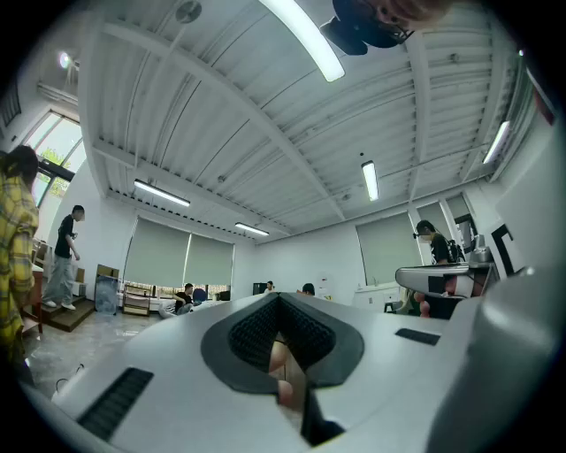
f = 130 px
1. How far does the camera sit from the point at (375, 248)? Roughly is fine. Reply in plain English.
The estimated depth of the point at (375, 248) from the camera is 3.1 m.
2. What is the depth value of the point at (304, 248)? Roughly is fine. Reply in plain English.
Seen from the camera, the point at (304, 248) lies at a depth of 4.3 m.
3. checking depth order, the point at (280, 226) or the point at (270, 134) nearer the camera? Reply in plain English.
Weighing the point at (280, 226) against the point at (270, 134) for camera distance, the nearer is the point at (270, 134).
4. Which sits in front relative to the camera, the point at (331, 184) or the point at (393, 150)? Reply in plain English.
Checking the point at (331, 184) against the point at (393, 150), the one with less depth is the point at (393, 150).
